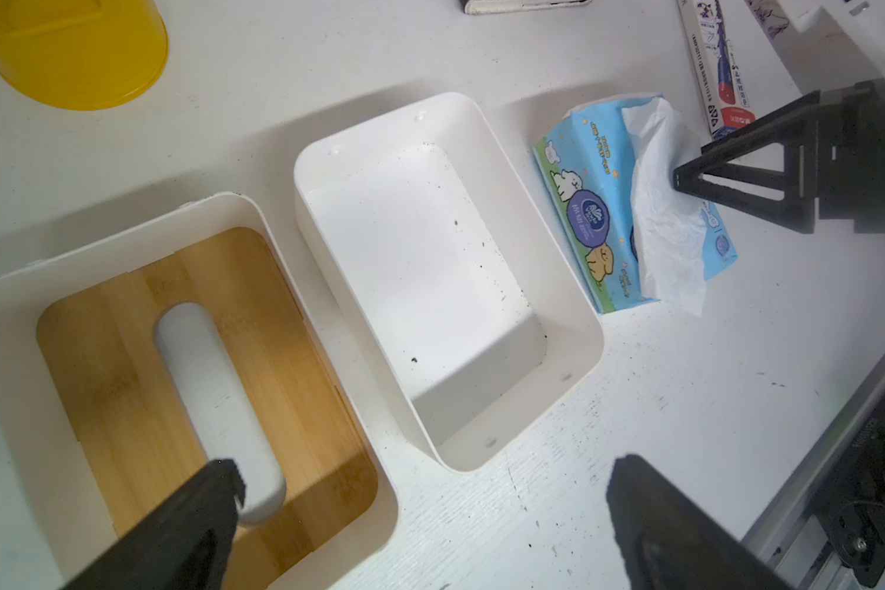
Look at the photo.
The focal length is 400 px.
Along the gripper's pointing direction, the tissue box @ (585, 155) lies ahead of the fingertips by 21.2 cm.
From the hand's current position, the tissue box @ (585, 155) is to the right.
In my own camera frame, to point at the tissue box @ (585, 155) I have to go up.
